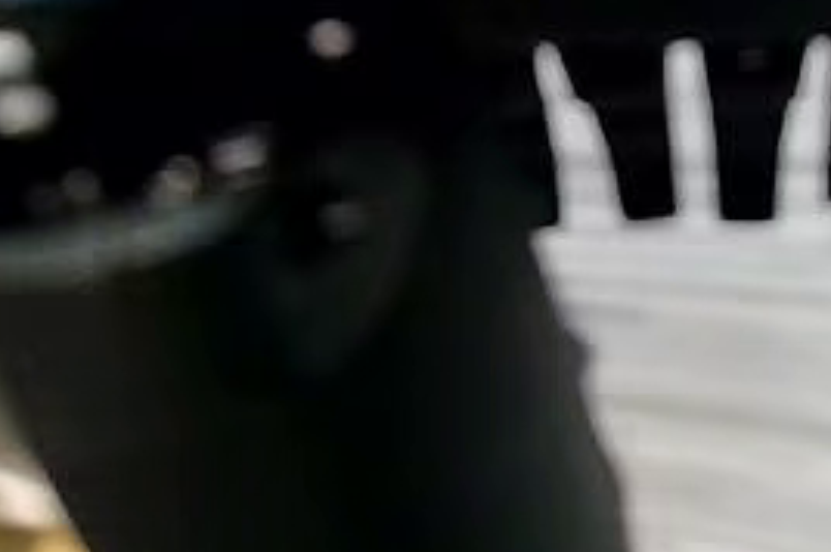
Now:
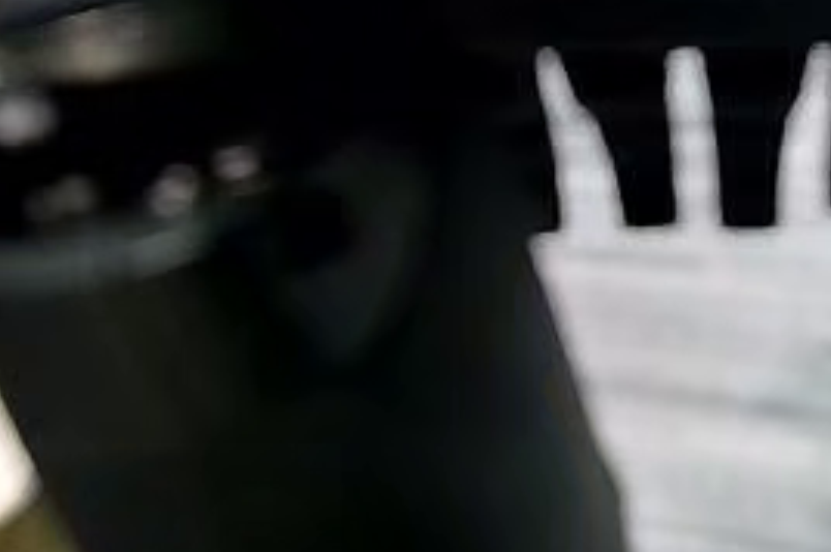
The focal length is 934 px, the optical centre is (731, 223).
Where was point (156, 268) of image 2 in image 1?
on the gripper
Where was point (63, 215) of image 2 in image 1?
on the gripper
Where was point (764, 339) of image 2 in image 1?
out of view
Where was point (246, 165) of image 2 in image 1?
on the gripper
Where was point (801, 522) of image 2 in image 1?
out of view
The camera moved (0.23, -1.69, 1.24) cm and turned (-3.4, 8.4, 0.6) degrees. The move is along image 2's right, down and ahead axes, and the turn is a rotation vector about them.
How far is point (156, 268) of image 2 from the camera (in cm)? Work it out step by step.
Same point in image 1: it moves with the camera, so can't triangulate
Depth by eye ≈ 6.7 cm
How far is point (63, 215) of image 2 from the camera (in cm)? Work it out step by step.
Same point in image 1: it moves with the camera, so can't triangulate
Depth by eye ≈ 7.4 cm
